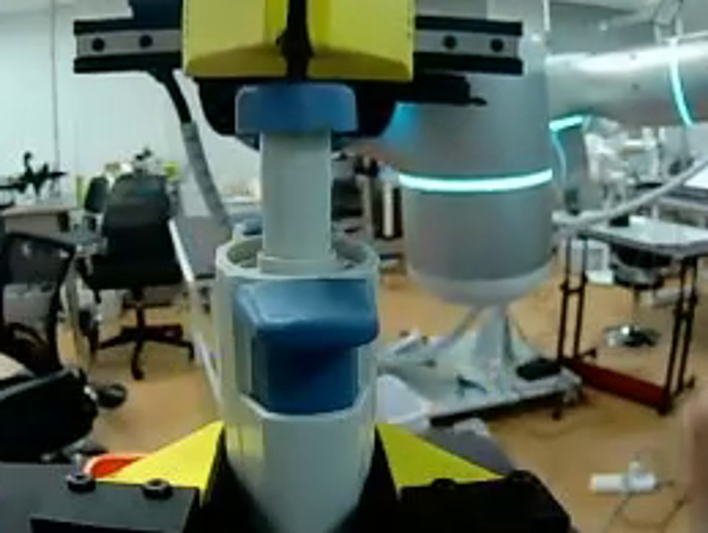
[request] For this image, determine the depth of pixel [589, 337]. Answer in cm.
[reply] About 316.2 cm
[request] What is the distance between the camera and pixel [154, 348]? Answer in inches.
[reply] About 122.9 in
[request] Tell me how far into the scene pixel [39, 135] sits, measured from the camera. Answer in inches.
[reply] About 172.9 in
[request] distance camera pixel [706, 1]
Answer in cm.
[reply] About 489.8 cm
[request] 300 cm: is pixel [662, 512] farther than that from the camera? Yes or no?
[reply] No
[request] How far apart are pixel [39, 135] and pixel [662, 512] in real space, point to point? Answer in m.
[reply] About 5.037 m
